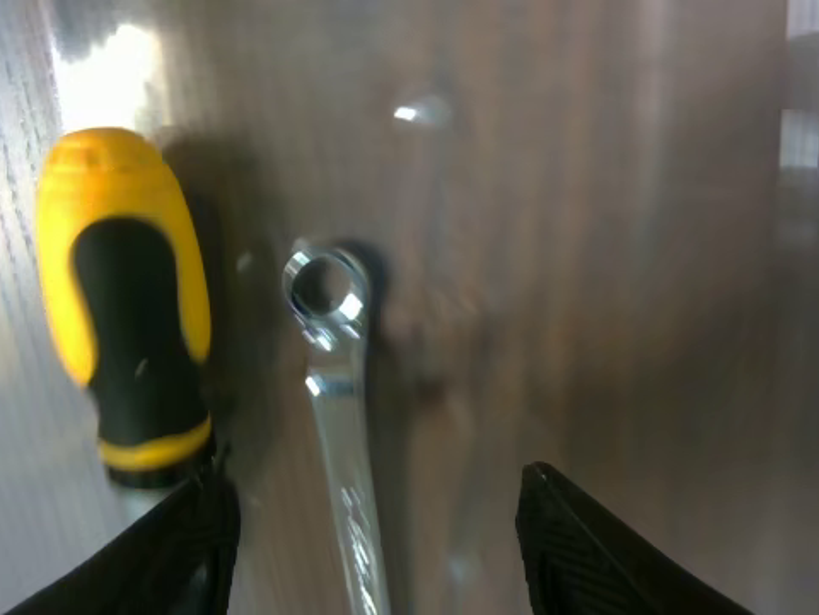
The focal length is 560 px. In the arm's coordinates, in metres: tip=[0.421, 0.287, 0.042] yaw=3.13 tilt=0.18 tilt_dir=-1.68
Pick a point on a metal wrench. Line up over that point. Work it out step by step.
Metal wrench: pixel (333, 316)
Where the gripper would land: (372, 393)
Offset right in the picture ≈ -0.009 m
Offset up in the picture ≈ 0.021 m
Picture right, in the arm's axes = (cos(yaw), sin(yaw)) = (cos(3.13), sin(3.13)) = (-1.000, 0.012)
Picture up, in the arm's axes = (-sin(yaw), cos(yaw)) = (-0.012, -1.000)
Move = offset right × picture right + offset up × picture up = -0.009 × (-1.000, 0.012) + 0.021 × (-0.012, -1.000) = (0.009, -0.021) m
Target = tip + move = (0.421, 0.287) + (0.009, -0.021) = (0.430, 0.266) m
Length of the move = √(0.009² + (-0.021)²) = 0.023 m
Lined up before moving (within 0.02 m)? 0.023 ≥ 0.02, so no
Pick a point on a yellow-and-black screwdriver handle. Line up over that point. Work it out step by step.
Yellow-and-black screwdriver handle: pixel (116, 241)
Where the gripper would land: (372, 393)
Offset right in the picture ≈ -0.047 m
Offset up in the picture ≈ 0.043 m
Picture right, in the arm's axes = (cos(yaw), sin(yaw)) = (cos(3.13), sin(3.13)) = (-1.000, 0.012)
Picture up, in the arm's axes = (-sin(yaw), cos(yaw)) = (-0.012, -1.000)
Move = offset right × picture right + offset up × picture up = -0.047 × (-1.000, 0.012) + 0.043 × (-0.012, -1.000) = (0.046, -0.044) m
Target = tip + move = (0.421, 0.287) + (0.046, -0.044) = (0.467, 0.243) m
Length of the move = √(0.046² + (-0.044)²) = 0.064 m
Lined up before moving (within 0.02 m)? 0.064 ≥ 0.02, so no
